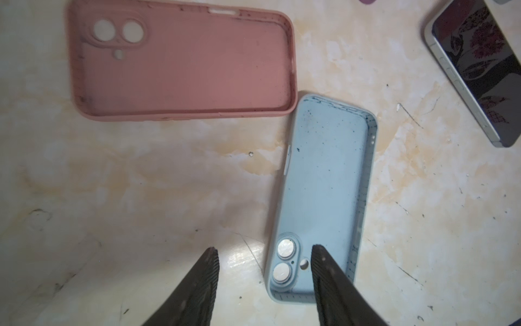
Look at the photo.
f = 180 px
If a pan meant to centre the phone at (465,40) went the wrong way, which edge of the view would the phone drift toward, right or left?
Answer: Right
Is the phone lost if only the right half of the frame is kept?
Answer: No
